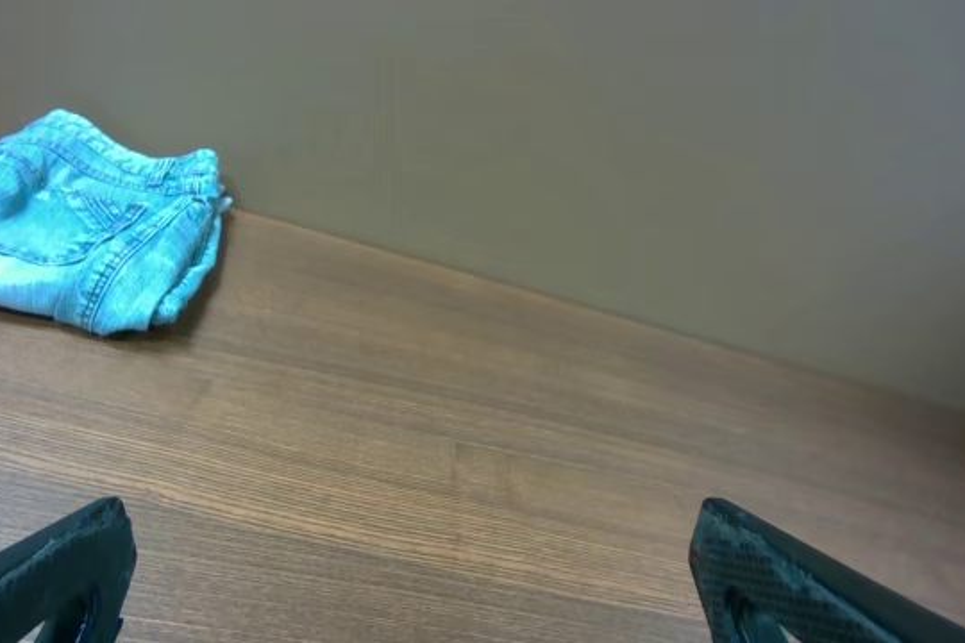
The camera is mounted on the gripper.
Query: Estimate the straight-line distance from the gripper tips to the blue garment @ <56, 225>. A rough figure will do.
Result: about 17 inches
